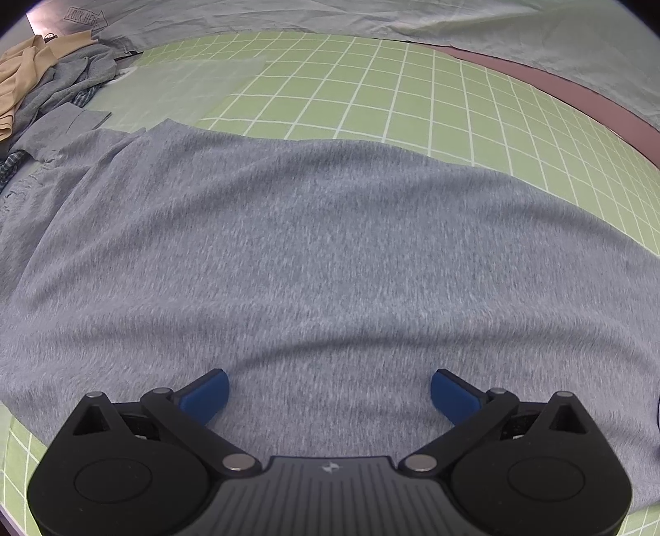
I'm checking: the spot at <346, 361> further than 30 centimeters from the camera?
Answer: no
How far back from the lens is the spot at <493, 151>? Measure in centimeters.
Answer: 22.6 centimeters
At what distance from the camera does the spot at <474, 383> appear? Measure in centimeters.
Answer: 14.9 centimeters
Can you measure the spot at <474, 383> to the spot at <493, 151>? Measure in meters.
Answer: 0.207 meters
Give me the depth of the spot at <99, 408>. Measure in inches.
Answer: 2.8 inches
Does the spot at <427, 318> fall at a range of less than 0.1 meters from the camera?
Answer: no
